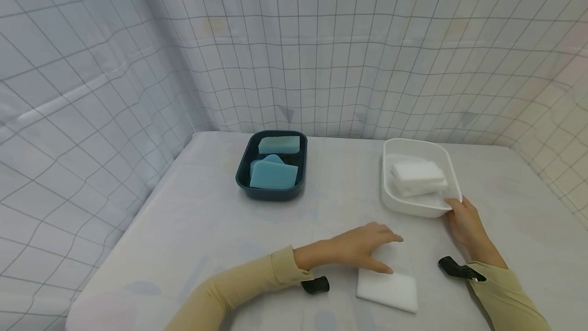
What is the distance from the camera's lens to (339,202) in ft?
1.764

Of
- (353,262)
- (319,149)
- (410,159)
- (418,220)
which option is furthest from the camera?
(319,149)

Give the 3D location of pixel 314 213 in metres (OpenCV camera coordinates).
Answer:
(0.026, 0.122, 0.512)

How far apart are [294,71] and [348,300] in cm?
60.6

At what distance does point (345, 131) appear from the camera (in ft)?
2.558

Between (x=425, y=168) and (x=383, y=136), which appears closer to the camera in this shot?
(x=425, y=168)

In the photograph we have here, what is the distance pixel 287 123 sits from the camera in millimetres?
745

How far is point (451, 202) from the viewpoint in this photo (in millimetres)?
457

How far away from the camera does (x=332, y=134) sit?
78.7cm

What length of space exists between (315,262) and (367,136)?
1.810 ft

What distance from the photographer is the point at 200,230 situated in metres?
0.472

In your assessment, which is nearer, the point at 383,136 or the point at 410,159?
the point at 410,159

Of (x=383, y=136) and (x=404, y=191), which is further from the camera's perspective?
(x=383, y=136)

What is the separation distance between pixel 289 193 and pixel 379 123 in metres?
0.400

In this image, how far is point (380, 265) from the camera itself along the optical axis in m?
0.371

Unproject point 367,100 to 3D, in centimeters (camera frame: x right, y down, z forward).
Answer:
(19.6, -22.2, 67.4)

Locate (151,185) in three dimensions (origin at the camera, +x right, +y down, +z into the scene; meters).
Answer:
(-0.395, 0.056, 0.573)

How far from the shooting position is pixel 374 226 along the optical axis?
404 millimetres

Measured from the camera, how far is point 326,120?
28.95 inches

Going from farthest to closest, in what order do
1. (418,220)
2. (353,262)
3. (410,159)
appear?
1. (410,159)
2. (418,220)
3. (353,262)

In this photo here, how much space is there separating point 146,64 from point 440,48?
2.265ft

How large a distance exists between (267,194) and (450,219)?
425 mm

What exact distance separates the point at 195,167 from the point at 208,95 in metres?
0.242
